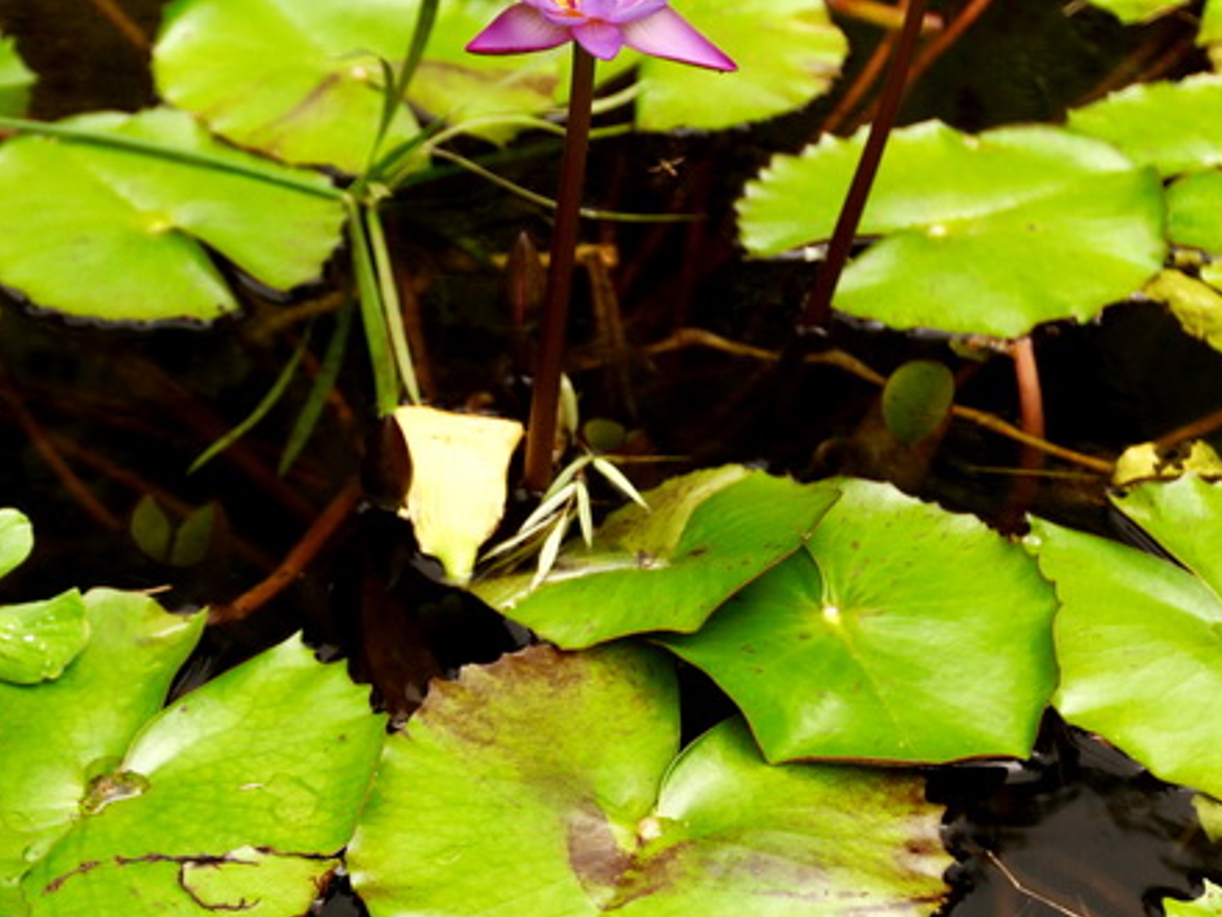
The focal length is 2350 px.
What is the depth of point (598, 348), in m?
1.254
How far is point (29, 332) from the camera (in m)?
1.279
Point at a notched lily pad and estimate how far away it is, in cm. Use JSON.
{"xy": [634, 871], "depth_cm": 94.7}
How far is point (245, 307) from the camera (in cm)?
129.0
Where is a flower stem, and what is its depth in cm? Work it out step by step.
Location: (559, 273)
Opposite edges: (537, 493), (581, 51)
Size in the image = sqrt((581 - 537)**2 + (493 - 51)**2) = 444 px
Actual size ~ 20.5 cm
Distance from the camera = focal length * actual size / size in the image = 2350 * 20.5 / 444 = 108.5 cm
